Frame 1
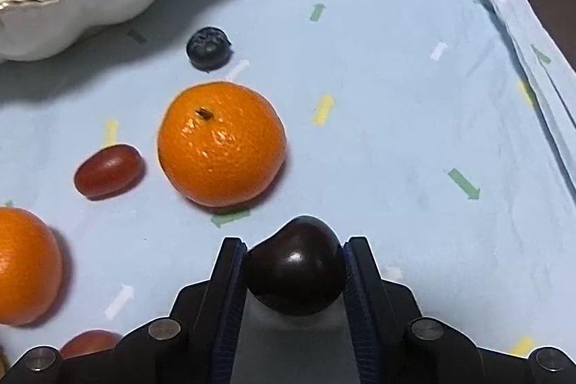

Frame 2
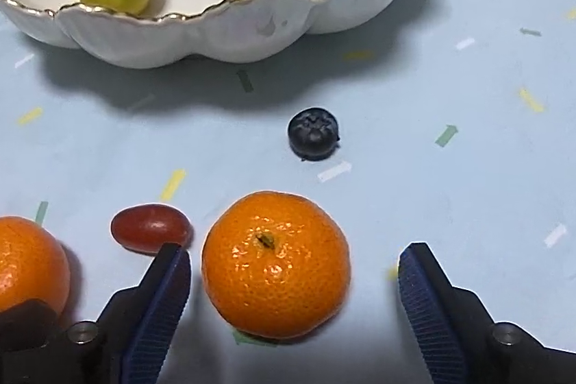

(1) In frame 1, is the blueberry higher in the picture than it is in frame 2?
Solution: yes
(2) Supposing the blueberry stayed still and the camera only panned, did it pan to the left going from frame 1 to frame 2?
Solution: yes
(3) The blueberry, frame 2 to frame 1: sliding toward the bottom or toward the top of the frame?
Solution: toward the top
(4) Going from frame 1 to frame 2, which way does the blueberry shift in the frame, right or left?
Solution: right
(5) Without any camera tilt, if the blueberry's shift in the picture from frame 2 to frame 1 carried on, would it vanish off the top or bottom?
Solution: top
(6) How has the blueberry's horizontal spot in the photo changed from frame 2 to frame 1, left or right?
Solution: left
